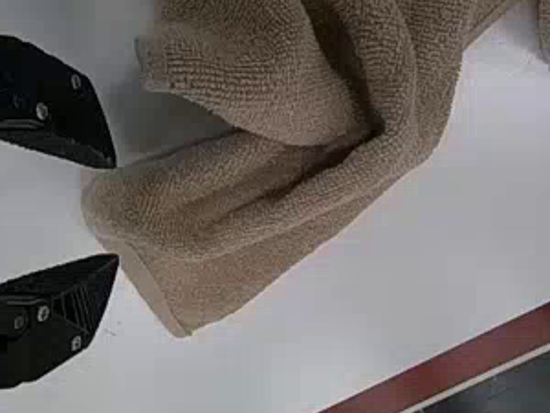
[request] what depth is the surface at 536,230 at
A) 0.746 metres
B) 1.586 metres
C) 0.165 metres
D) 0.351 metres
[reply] D
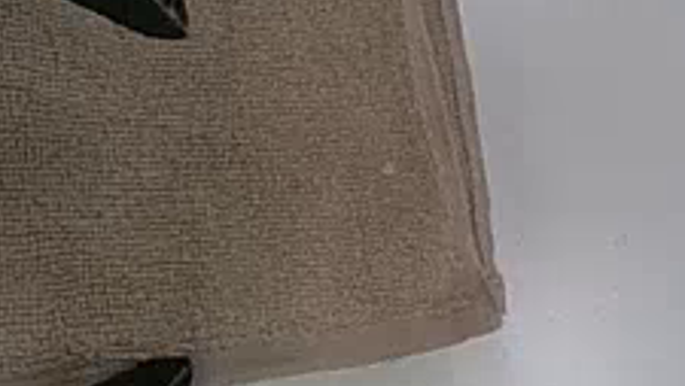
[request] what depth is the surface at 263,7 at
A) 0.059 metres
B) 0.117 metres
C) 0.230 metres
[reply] C
